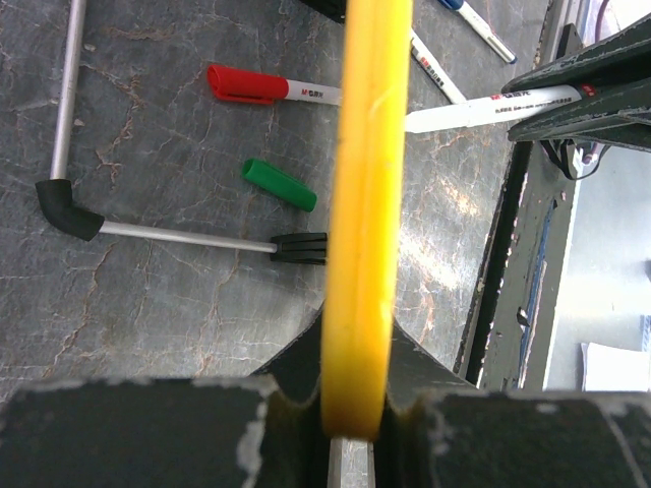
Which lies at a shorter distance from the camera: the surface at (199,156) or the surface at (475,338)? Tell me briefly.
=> The surface at (199,156) sits closer.
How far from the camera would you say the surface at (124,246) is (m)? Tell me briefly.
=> The surface at (124,246) sits about 0.186m away.
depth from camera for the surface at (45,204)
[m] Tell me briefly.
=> Close to 0.168m.
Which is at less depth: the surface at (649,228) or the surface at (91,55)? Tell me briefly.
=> The surface at (91,55) is closer.
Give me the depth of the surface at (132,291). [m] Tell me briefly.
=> About 0.187m.
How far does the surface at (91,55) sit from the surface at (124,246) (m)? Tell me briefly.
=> 0.077m or so.
